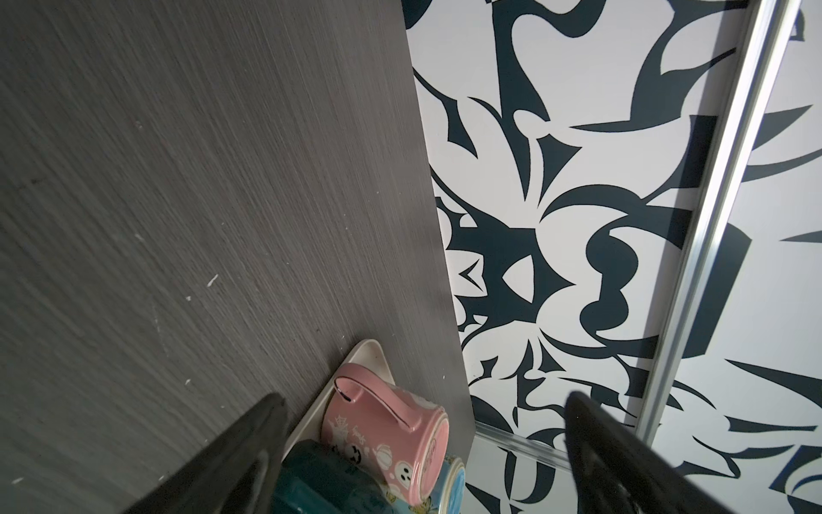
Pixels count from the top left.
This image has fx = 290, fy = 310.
| gripper-frame up/down to the pink mug | 0.195m down. |
| left/right shift for the pink mug | 0.036m left. |
| distance from camera to the pink mug | 0.289m. |
